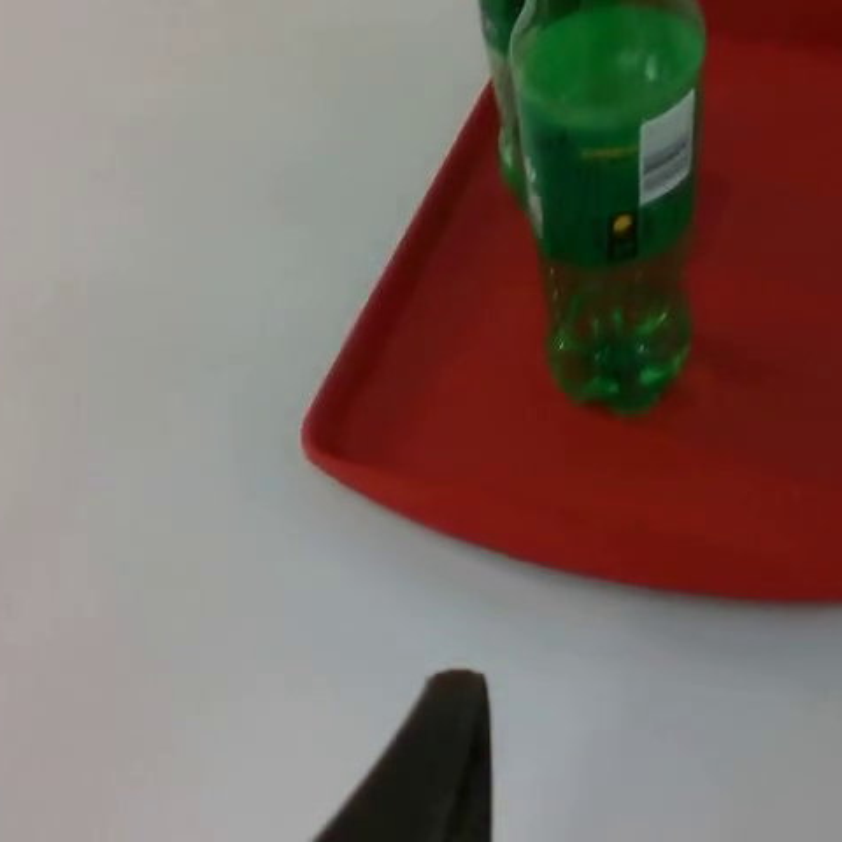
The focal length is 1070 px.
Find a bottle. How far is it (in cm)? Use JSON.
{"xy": [604, 69], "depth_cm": 33.4}
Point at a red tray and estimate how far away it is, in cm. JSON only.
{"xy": [772, 481], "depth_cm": 43.5}
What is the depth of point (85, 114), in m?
0.625
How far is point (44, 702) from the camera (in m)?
0.418
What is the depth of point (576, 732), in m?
0.388
